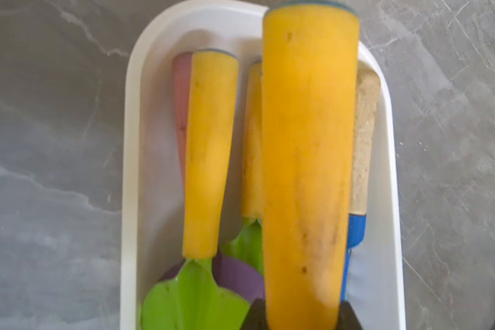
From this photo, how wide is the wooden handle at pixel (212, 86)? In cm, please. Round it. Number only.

2

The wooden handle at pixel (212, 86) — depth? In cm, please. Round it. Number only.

16

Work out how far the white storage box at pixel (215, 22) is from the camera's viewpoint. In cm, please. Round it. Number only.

17

